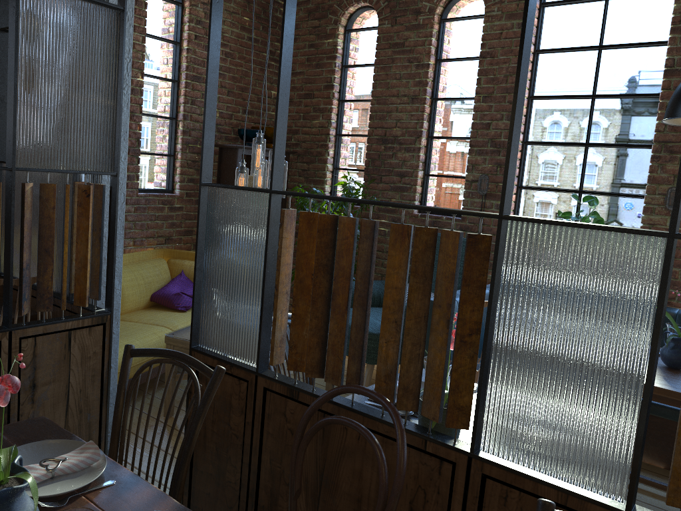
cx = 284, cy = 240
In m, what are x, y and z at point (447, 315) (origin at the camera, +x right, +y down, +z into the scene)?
(0.42, 0.19, 1.49)

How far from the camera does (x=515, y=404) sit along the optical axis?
1412mm

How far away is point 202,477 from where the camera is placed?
2125 millimetres

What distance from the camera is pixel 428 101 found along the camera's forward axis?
4777mm

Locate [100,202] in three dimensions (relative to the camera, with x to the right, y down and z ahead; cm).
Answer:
(-78, -16, 248)

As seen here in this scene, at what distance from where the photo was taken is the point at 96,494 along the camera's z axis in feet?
4.40

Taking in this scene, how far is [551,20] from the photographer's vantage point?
4.37 m

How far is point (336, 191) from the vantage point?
5503mm

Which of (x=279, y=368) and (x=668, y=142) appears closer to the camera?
(x=279, y=368)

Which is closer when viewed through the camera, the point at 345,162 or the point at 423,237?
the point at 423,237

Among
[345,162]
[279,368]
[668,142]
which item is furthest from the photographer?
[345,162]

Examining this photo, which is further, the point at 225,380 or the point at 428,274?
the point at 225,380

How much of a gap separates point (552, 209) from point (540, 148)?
48 cm

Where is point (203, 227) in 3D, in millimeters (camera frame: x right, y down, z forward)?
(-289, -47, 2087)

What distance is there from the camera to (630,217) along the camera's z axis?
13.4ft

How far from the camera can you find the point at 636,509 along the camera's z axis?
1.25 m

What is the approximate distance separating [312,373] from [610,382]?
81 centimetres

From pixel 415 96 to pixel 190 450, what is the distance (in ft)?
12.5

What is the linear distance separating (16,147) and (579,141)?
3.82 meters

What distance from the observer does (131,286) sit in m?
4.27

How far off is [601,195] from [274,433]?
11.2ft

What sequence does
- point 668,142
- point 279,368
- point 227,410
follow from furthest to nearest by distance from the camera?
1. point 668,142
2. point 279,368
3. point 227,410

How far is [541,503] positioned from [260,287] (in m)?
1.05
